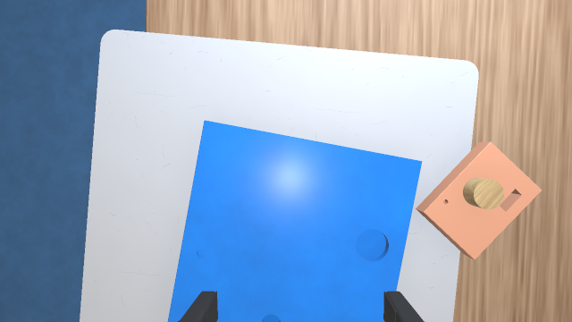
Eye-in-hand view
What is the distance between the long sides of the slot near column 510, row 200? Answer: 1 cm
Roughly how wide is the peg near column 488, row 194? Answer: 3 cm
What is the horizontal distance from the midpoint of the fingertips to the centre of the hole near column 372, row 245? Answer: 7 cm
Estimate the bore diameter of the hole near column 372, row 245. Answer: 3 cm
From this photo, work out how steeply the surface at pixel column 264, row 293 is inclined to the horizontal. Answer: 0 deg
